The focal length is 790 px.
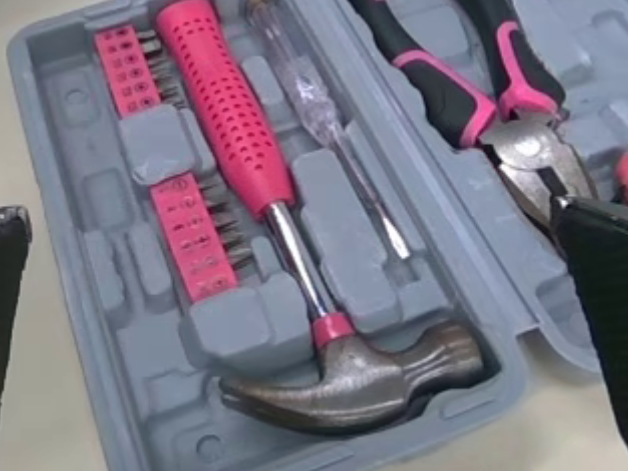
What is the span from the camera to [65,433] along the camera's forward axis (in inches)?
9.44

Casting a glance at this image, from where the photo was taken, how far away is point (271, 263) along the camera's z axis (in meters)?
0.257

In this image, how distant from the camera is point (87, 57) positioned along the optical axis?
11.99 inches

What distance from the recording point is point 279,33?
301 millimetres

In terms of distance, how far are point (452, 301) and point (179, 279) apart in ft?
0.279

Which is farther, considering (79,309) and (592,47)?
(592,47)

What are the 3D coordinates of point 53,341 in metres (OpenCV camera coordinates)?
(-0.085, 0.035, 0.254)

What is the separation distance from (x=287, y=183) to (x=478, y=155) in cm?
6.5

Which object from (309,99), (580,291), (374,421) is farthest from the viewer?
(309,99)

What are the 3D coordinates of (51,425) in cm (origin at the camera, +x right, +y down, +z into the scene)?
(-8.1, 5.9, 24.1)

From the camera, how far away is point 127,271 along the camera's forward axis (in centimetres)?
25.5

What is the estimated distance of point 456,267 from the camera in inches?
9.88

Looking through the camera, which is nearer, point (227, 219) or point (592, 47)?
point (227, 219)

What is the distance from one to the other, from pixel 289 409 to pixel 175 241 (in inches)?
2.57

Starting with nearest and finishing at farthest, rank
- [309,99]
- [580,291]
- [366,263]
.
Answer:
1. [580,291]
2. [366,263]
3. [309,99]

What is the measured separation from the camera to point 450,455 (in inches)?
9.55

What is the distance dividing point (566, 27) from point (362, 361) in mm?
161

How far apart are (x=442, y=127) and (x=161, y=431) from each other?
140mm

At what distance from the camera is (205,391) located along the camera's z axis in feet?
0.782

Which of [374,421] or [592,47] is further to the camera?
[592,47]

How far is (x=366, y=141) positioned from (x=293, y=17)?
6.5cm

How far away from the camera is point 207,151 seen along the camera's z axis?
273 mm

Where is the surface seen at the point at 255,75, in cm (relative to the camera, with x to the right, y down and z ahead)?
(-2.2, -6.1, 29.6)
